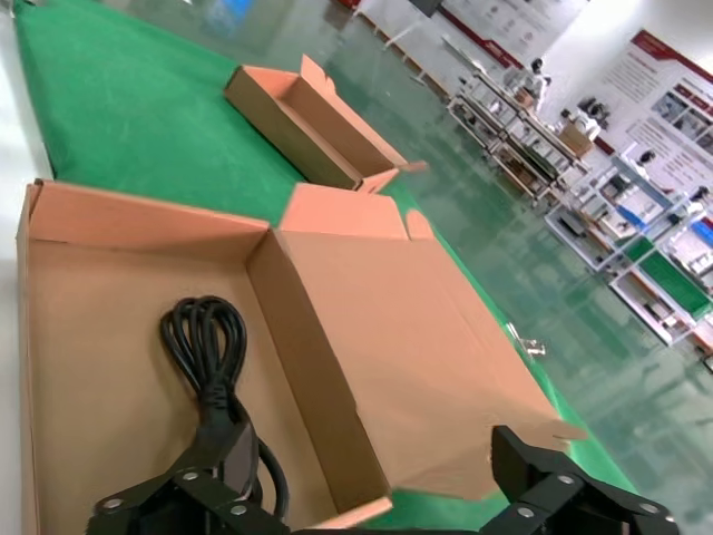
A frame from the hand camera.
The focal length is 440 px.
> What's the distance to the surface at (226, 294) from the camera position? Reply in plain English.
Approximately 0.372 m.
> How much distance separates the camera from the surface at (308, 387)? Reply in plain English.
0.333 m from the camera.
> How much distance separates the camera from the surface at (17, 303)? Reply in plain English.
The camera is 0.261 m from the surface at (17, 303).
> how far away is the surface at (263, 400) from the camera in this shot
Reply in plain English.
0.321 m.
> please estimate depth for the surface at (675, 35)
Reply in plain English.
Depth: 4.798 m.
